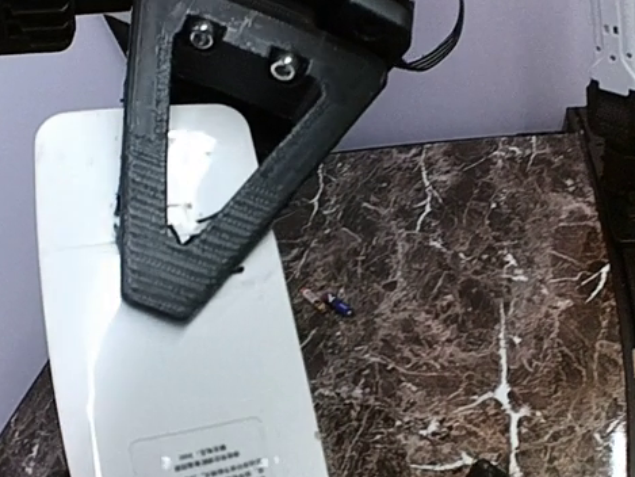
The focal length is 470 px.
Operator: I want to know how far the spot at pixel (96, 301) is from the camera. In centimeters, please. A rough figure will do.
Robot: Approx. 8cm
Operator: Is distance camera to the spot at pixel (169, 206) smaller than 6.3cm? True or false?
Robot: False
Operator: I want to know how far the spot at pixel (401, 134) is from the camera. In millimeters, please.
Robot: Approx. 799mm
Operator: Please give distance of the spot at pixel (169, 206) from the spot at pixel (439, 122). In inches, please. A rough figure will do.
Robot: Approx. 29in
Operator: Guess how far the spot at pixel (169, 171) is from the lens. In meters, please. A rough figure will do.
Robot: Approx. 0.10m
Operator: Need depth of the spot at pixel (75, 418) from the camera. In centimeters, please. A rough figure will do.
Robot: Approx. 8cm
